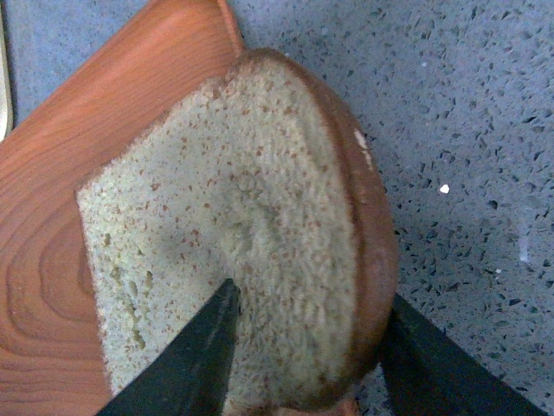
### Tell me which of point 100,108 and point 286,360 is more distant from the lens.
That would be point 100,108.

### closer one? the wood tray near 130,96 / point 99,276
Point 99,276 is nearer.

### Estimate how far from the lens point 236,212 is. Roughly is fine.
Close to 10 centimetres.

### Quick one: depth of point 210,183? Roughly is fine.
Roughly 11 centimetres.

### How far into the scene is point 1,100, counting from the camera? Roughly is fine.
25 centimetres from the camera.

### depth from camera for point 459,76
Roughly is fine.
I'd estimate 11 centimetres.

### Between point 210,183 and the wood tray near 130,96, what's the distance? Roughly is fine.
~11 centimetres

### Estimate how far point 236,212 lies from point 459,76 in the physical scene. Roughly is fine.
That's roughly 8 centimetres.

